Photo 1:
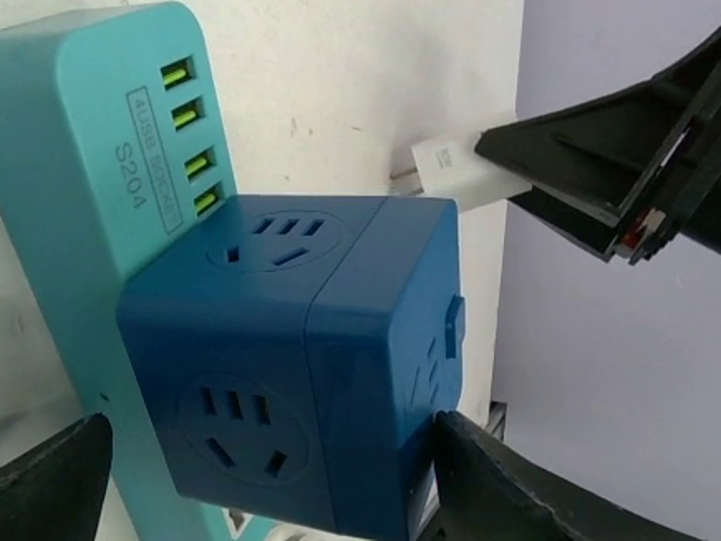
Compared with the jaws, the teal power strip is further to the left in the image.
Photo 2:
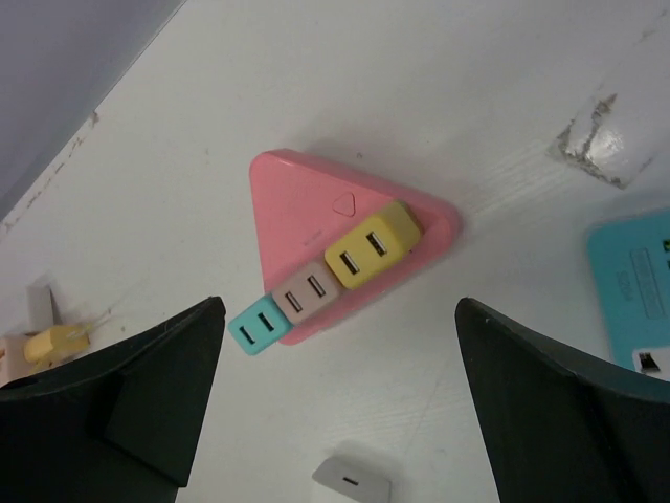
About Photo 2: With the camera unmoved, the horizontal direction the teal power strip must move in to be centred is left.
